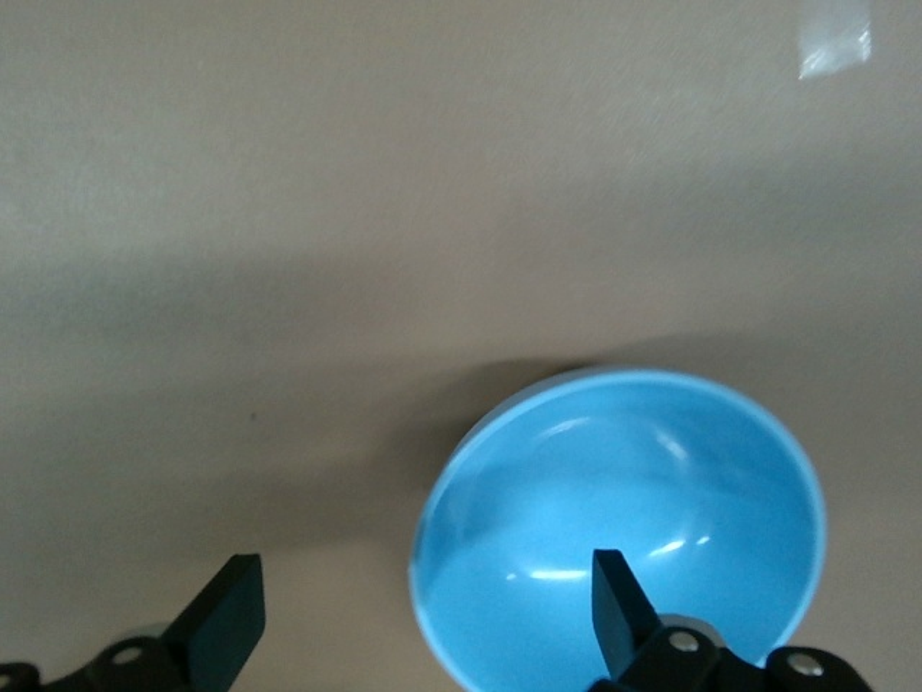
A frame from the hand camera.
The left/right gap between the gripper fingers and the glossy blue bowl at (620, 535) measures seven centimetres right.
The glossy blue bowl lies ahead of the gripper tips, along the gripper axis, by seven centimetres.
